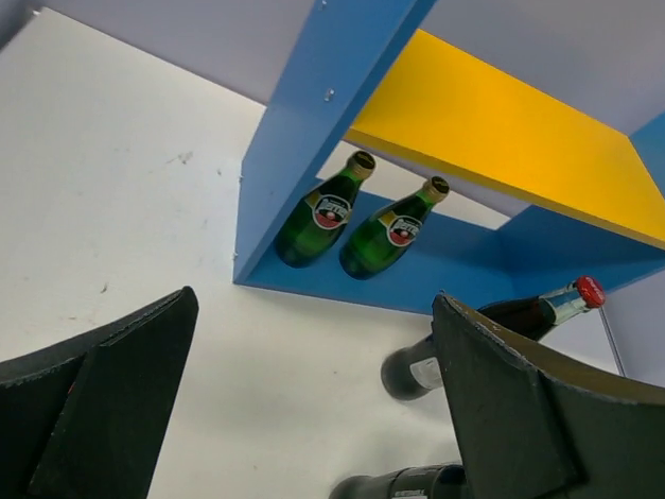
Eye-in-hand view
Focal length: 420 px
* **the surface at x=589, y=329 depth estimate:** 81.0cm
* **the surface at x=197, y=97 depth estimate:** 63.3cm
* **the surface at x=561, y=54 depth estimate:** 60.3cm
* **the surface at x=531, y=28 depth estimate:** 57.4cm
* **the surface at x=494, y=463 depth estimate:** 9.4cm
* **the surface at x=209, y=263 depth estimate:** 50.5cm
